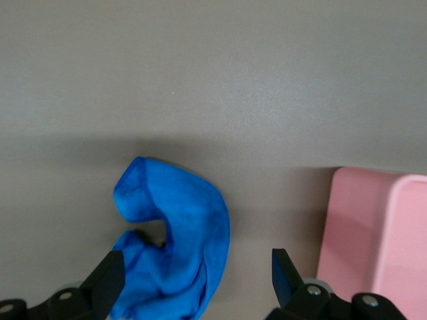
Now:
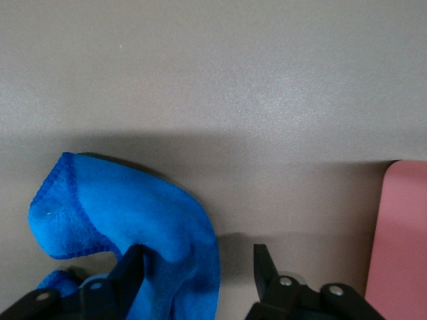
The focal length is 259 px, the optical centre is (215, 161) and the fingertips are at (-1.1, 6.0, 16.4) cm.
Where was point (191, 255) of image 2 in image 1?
[214, 219]
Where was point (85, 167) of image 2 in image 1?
[152, 167]
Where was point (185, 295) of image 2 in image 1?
[208, 246]
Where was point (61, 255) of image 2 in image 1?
[133, 219]
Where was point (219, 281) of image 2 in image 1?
[229, 239]
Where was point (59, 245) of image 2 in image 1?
[132, 214]
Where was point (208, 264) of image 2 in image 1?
[223, 228]
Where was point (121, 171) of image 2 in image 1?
[173, 170]
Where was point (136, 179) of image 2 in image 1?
[182, 173]
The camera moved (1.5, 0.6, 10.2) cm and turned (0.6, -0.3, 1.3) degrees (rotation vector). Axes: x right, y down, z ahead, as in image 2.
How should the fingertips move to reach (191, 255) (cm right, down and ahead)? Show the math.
In image 1: (214, 219)
Lens distortion: small
Without the rotation = (214, 219) rotated by (-0.6, 0.3, -1.3) degrees = (217, 222)
Parallax in y = 222 − 255 = -33 px
Pixels from centre = 222 − 161 = 61 px
Depth = (focal length × move down − pixels from centre × move ahead) / parallax = (259 × 0.6 − 61 × 10.2) / (-33) = (155.4 − 622.2) / (-33) = -466.8 / (-33) = 14.1 cm
Right of the camera = (x − centre x) × depth / focal length = (191 − 215) × 14.1 / 259 = -1.3 cm
Down from the camera = (y − centre y) × depth / focal length = (255 − 161) × 14.1 / 259 = 5.1 cm
Offset = (right, down, depth) − fingertips = (-1.3, 5.1, 14.1) − (-1.1, 6.0, 16.4) = (-0.2, -0.9, -2.3) cm
Between the fingers? maybe
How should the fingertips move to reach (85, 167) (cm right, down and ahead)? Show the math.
In image 1: (152, 167)
Lens distortion: small
Without the rotation = (152, 167) rotated by (-0.6, 0.3, -1.3) degrees = (154, 171)
Parallax in x = 154 − 85 = 69 px
Pixels from centre = 154 − 215 = -61 px
Depth = (focal length × move right − pixels from centre × move ahead) / parallax = (259 × 1.5 − (-61) × 10.2) / 69 = (388.5 − (-622.2)) / 69 = 1010.7 / 69 = 14.6 cm
Right of the camera = (x − centre x) × depth / focal length = (85 − 215) × 14.6 / 259 = -7.3 cm
Down from the camera = (y − centre y) × depth / focal length = (167 − 161) × 14.6 / 259 = 0.3 cm
Offset = (right, down, depth) − fingertips = (-7.3, 0.3, 14.6) − (-1.1, 6.0, 16.4) = (-6.2, -5.7, -1.8) cm
Between the fingers? no
